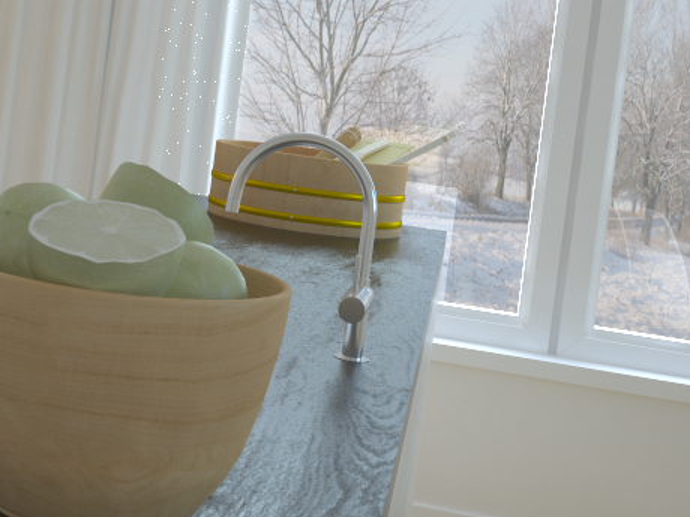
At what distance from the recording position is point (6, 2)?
384cm

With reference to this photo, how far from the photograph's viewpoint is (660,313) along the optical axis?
3.92 meters

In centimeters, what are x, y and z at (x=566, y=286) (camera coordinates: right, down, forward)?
(62, 7, 391)

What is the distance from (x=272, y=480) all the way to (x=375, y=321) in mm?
690

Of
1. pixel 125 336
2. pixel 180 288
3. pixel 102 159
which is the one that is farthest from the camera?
pixel 102 159

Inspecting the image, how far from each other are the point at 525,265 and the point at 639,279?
31 cm

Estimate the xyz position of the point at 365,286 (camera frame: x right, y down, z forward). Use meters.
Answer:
(0.02, 0.03, 1.33)

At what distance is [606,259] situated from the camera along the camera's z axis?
154 inches

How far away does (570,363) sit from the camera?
3.85 meters

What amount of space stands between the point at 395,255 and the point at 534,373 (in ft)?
5.44

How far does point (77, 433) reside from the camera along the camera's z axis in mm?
695

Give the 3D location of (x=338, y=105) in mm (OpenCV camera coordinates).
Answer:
(-18, -452, 3943)

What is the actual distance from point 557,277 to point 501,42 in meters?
0.69

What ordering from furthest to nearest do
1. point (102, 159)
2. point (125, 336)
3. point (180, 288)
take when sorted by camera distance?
point (102, 159)
point (180, 288)
point (125, 336)

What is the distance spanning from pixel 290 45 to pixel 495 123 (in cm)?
64

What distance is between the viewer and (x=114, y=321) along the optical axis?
0.68 meters

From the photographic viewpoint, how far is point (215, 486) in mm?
766

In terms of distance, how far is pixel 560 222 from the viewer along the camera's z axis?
3888 millimetres

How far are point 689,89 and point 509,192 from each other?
1.89 ft

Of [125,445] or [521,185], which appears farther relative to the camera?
[521,185]

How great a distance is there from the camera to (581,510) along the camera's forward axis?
154 inches

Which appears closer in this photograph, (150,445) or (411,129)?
(150,445)

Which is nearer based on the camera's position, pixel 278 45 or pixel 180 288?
pixel 180 288
